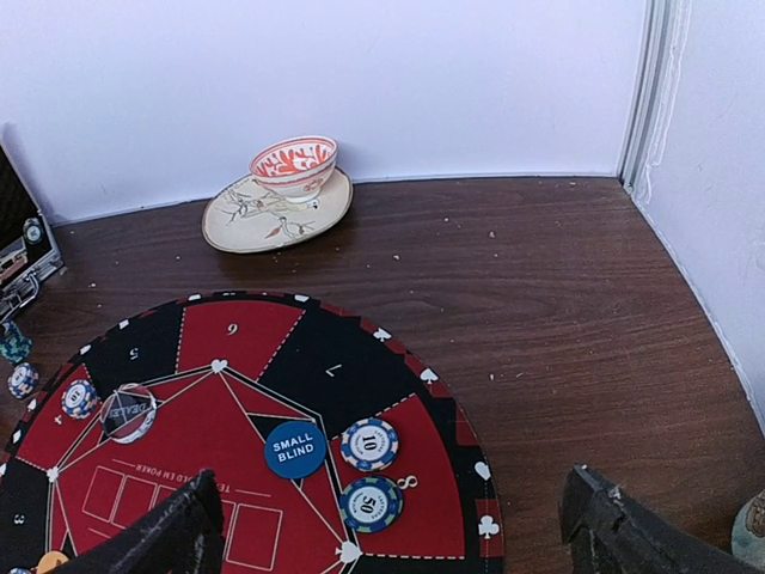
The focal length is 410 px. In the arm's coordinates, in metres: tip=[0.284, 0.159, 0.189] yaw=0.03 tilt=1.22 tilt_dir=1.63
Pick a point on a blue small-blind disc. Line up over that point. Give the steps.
Blue small-blind disc: at (295, 445)
Where the gripper would land: (421, 569)
Offset right in the image: about -0.091 m
Offset up in the image: about 0.092 m
Image right, in the arm's axes = (cos(yaw), sin(yaw)) = (cos(0.03), sin(0.03)) = (1.000, 0.030)
Image up, in the arm's axes = (-sin(yaw), cos(yaw)) = (-0.030, 1.000)
Move = offset right * image right + offset up * image up = -0.091 * (1.000, 0.030) + 0.092 * (-0.030, 1.000) = (-0.094, 0.089) m
New position = tip + move = (0.284, 0.159) + (-0.094, 0.089) = (0.190, 0.248) m
Distance to move = sqrt((-0.094)^2 + 0.089^2) = 0.129 m
Already lined up (within 0.02 m)? 0.129 >= 0.02, so no
